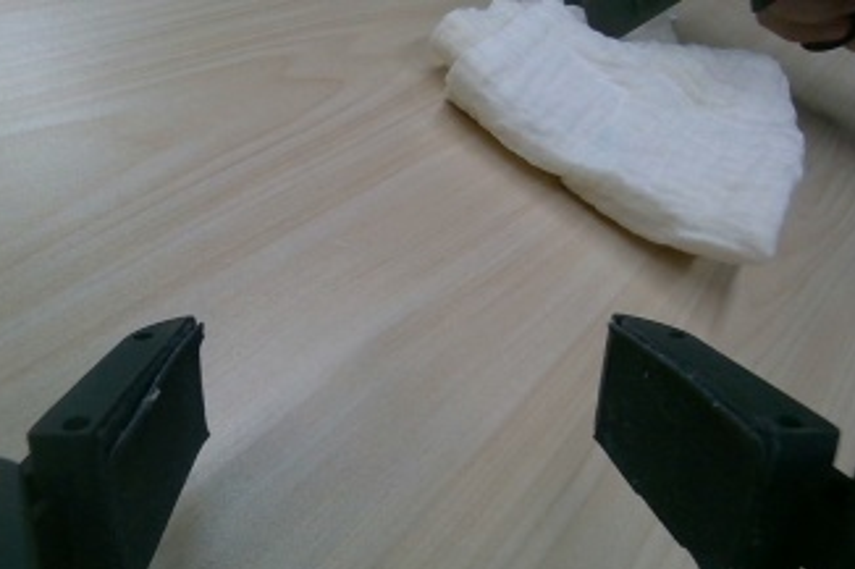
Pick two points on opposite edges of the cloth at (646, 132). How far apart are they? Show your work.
True size ≈ 14.5 cm
Edge pixels: (445, 80), (801, 173)
Size in the image = √((801 - 445)² + (173 - 80)²) = 368 px
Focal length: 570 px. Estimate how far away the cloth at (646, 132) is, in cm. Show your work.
Distance from the camera = focal length × true size / size in the image = 570 × 14.5 / 368 = 22.5 cm
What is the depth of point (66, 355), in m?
0.136
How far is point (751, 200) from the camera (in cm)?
21.0
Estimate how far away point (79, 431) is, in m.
0.063
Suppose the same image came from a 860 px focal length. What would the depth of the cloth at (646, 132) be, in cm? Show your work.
Distance from the camera = focal length × true size / size in the image = 860 × 14.5 / 368 = 33.9 cm
